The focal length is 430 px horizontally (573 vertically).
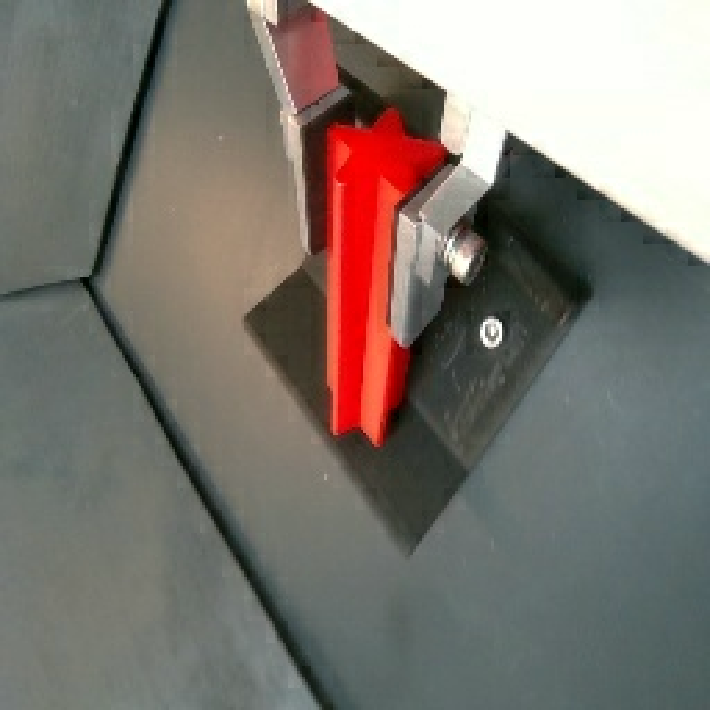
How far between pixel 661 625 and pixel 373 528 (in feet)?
0.42

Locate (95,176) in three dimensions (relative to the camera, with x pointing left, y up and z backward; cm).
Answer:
(18.9, 10.1, -32.2)

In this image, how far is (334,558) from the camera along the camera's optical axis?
25.3cm

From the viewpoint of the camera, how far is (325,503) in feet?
0.83

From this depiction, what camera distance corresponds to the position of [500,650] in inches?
8.07

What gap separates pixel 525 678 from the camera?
200mm

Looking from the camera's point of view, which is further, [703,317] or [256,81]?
[256,81]

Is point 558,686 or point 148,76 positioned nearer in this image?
point 558,686

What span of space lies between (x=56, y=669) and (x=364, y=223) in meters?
0.29

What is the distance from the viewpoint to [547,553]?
190 mm

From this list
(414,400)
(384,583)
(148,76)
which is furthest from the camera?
(148,76)

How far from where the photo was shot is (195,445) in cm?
31.3

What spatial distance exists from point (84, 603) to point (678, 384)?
33.6cm

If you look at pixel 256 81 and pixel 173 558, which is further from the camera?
pixel 173 558

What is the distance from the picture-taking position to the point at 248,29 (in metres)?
0.25

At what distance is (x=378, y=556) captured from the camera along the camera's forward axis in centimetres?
23.7

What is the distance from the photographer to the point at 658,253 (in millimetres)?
160

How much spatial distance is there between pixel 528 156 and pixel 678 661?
6.37 inches

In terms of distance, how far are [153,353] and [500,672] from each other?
0.913 ft

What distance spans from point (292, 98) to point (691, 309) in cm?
15.1

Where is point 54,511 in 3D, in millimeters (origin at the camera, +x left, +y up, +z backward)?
(204, -82, -298)

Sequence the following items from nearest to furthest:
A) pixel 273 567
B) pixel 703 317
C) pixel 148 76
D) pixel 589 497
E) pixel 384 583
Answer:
1. pixel 703 317
2. pixel 589 497
3. pixel 384 583
4. pixel 273 567
5. pixel 148 76

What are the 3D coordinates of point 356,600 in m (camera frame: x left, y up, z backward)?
(-0.005, -0.106, -0.247)
